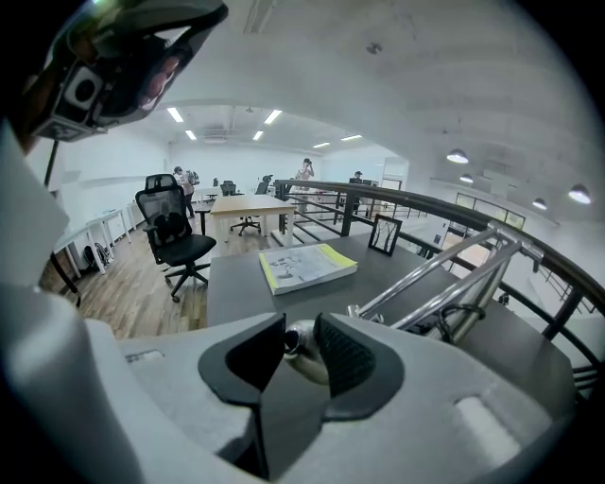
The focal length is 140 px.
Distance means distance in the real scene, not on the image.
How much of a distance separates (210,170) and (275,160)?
2647 mm

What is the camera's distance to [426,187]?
4.580m

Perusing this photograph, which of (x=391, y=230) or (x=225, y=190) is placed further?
(x=225, y=190)

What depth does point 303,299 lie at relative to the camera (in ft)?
1.010

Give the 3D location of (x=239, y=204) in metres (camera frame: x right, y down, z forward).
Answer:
(-0.674, -0.381, 1.374)

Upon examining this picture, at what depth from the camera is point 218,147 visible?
4392 mm

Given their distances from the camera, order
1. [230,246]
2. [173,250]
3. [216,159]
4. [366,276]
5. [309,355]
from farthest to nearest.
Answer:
1. [216,159]
2. [230,246]
3. [173,250]
4. [366,276]
5. [309,355]

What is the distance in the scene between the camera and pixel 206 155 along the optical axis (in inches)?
170.58

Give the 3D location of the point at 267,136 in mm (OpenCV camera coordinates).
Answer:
(-1431, -4083, 4719)

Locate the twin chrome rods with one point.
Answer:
[444,283]

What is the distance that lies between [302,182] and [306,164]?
7.631 feet

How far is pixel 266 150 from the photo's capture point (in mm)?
5058

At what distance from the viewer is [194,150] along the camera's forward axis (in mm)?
4042

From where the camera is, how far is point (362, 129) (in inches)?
90.73

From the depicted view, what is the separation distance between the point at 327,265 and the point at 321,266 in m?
0.019

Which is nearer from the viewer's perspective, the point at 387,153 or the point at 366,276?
the point at 366,276

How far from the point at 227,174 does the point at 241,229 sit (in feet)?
12.283

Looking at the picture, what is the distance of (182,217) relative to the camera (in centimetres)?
123.0
